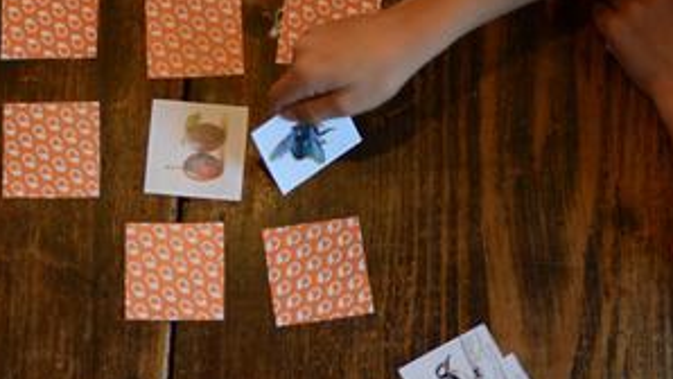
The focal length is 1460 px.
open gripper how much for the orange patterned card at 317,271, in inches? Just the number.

2.3

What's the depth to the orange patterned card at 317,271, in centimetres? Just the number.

84.0

